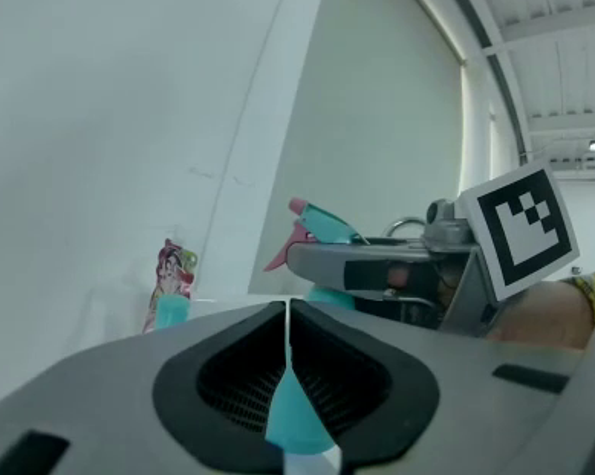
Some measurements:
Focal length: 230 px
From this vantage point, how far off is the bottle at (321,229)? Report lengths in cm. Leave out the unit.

20.1

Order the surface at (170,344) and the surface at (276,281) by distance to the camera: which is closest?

surface at (170,344)

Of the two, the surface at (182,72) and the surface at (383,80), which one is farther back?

surface at (383,80)

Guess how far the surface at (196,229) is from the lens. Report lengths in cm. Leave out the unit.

34.0

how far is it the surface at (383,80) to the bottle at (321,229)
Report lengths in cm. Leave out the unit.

94.6

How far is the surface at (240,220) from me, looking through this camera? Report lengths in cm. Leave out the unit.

38.0

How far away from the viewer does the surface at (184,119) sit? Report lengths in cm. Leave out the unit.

29.2

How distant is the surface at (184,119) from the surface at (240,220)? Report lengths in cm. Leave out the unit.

18.7

